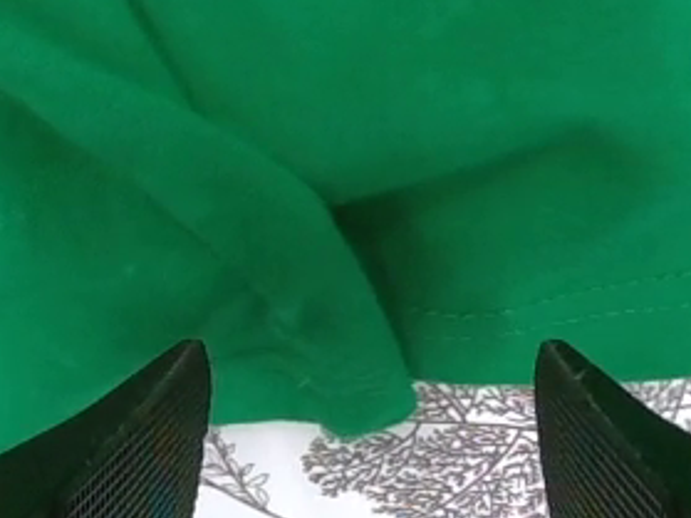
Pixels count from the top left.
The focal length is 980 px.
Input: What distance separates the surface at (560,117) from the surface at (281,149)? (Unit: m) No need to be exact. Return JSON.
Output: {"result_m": 0.05}
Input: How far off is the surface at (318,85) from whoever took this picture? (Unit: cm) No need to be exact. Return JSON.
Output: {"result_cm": 15}
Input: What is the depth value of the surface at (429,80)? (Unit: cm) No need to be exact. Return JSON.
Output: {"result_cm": 15}
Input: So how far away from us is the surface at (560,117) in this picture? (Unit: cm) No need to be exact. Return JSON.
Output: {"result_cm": 15}
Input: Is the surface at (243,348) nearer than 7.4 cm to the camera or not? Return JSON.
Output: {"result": false}
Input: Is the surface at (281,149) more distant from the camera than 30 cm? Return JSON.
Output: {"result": false}
